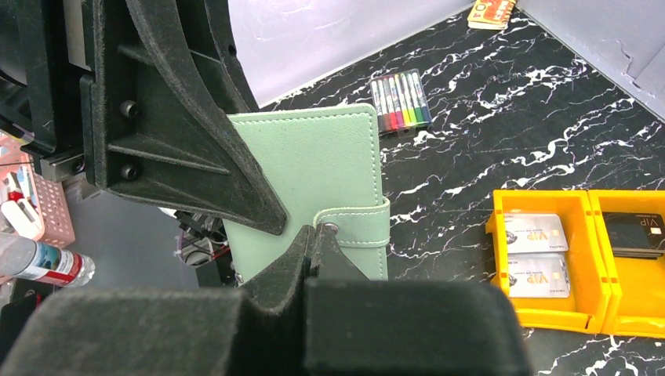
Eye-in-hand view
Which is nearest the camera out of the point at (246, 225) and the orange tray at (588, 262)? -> The point at (246, 225)
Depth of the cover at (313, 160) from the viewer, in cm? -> 14.4 centimetres
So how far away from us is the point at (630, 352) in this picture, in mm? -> 433 millimetres
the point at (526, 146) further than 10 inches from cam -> Yes
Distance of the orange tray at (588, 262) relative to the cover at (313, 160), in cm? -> 45.7 centimetres
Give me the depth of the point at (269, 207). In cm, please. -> 15.1 centimetres
